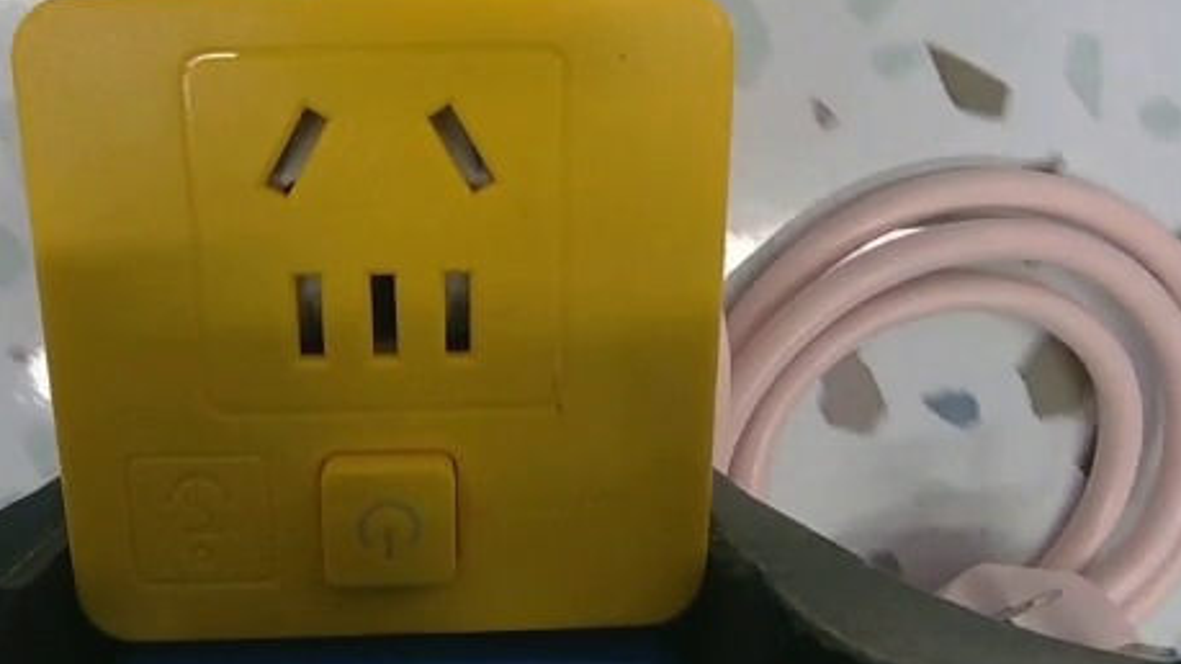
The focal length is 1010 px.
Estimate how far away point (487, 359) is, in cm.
8.6
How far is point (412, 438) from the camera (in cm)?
8.7
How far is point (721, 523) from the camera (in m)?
0.099
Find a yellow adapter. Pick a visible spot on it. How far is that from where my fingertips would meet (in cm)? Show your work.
Where the fingertips would meet: at (406, 434), depth ≈ 14.8 cm
Yellow adapter: at (379, 245), depth ≈ 8.3 cm
Ahead = object depth − fingertip depth = 8.3 − 14.8 = -6.5 cm
Right of the fingertips ≈ 0.1 cm
Down from the fingertips ≈ -2.6 cm
Distance = √(ahead² + right² + down²) = √((-6.5)² + 0.1² + (-2.6)²) = 7.0 cm
